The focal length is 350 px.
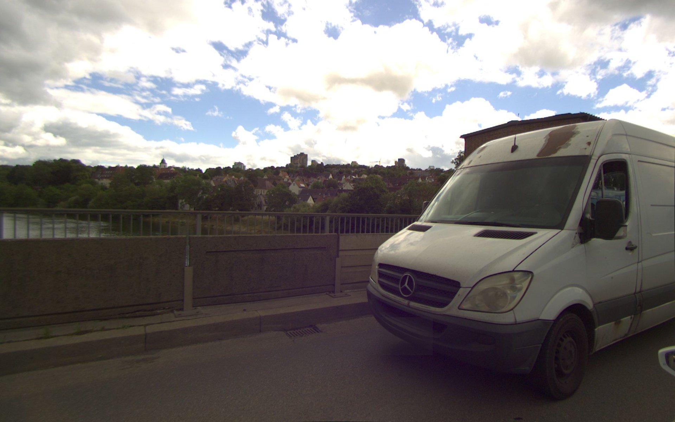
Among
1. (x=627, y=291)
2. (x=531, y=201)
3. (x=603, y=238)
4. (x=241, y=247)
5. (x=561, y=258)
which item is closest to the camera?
(x=561, y=258)

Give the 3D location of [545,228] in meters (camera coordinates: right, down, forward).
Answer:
(1.99, 0.14, 3.36)

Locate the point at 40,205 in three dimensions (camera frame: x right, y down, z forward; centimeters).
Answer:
(-413, -11, 478)

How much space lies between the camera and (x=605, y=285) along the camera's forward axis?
3.22 metres

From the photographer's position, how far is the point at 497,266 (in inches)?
125

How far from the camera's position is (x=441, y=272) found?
12.6ft

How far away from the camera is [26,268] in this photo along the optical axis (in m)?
3.44

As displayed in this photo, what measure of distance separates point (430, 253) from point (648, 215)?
2.43 m

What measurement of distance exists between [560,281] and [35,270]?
499 centimetres

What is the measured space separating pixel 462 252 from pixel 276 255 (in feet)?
8.08

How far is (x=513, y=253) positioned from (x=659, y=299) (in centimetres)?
210

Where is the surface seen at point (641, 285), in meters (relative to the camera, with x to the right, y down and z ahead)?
(3.39, 0.77, 3.89)

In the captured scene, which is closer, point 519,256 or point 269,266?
point 519,256

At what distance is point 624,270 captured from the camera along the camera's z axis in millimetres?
3455

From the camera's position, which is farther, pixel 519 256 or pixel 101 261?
pixel 101 261

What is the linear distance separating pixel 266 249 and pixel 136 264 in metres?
1.55

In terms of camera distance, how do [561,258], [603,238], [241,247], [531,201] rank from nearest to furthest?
[561,258] → [603,238] → [241,247] → [531,201]

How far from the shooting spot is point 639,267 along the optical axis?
143 inches

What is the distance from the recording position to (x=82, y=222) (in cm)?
489

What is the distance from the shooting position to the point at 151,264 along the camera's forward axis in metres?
4.02

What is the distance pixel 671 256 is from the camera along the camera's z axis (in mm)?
4095

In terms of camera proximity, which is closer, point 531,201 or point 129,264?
point 129,264

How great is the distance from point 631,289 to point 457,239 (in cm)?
179
